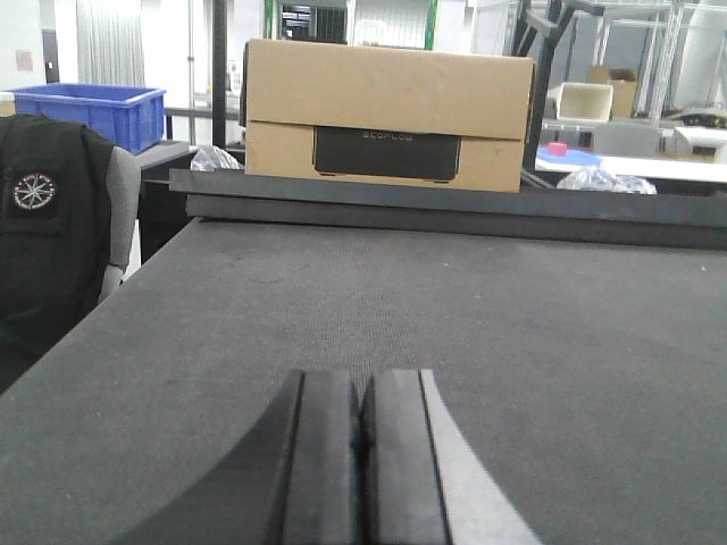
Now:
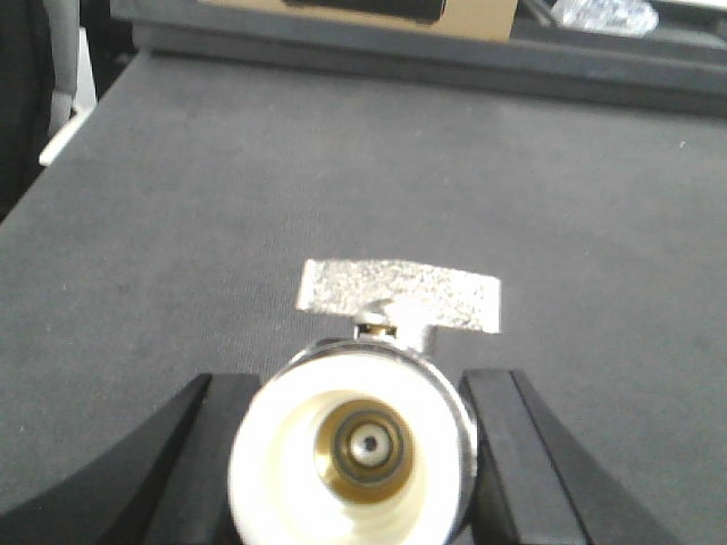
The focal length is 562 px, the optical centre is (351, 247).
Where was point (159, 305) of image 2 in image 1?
[206, 395]
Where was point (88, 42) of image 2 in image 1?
[139, 229]
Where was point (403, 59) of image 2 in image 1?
[425, 211]
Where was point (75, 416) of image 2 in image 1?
[121, 485]
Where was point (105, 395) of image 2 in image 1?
[151, 468]
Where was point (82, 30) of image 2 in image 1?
[136, 219]
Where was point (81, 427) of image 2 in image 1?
[127, 494]
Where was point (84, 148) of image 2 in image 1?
[139, 283]
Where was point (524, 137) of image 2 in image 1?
[547, 267]
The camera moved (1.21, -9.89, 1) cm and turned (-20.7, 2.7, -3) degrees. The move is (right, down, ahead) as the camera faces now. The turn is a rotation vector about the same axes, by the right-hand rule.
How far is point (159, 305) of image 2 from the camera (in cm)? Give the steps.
Match in image 1: (206, 395)
Lens distortion: small
With the camera's turn undone = (206, 395) rotated by (20.7, -2.7, 3) degrees = (179, 181)
Parallax in y = 181 - 305 = -124 px
Pixels from centre = 181 - 247 = -66 px
Depth = (focal length × move down - pixels from centre × move ahead) / parallax = (562 × (-9.89) - (-66) × 1) / (-124) = (-5558.18 - (-66)) / (-124) = -5492.18 / (-124) = 44.3 cm
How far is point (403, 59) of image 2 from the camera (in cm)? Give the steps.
Match in image 1: (425, 211)
Lens distortion: small
With the camera's turn undone = (425, 211) rotated by (20.7, -2.7, 3) degrees = (411, -3)
Parallax in y = -3 - 59 = -62 px
Pixels from centre = -3 - 247 = -250 px
Depth = (focal length × move down - pixels from centre × move ahead) / parallax = (562 × (-9.89) - (-250) × 1) / (-62) = (-5558.18 - (-250)) / (-62) = -5308.18 / (-62) = 85.6 cm
